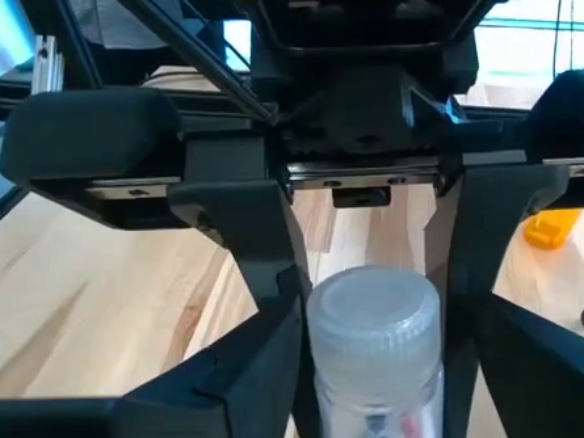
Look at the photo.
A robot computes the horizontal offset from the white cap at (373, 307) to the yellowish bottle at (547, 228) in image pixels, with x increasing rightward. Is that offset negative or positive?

positive

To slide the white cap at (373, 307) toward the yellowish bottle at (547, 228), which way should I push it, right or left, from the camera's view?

right

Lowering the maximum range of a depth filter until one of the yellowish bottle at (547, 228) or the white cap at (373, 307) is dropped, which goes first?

the yellowish bottle

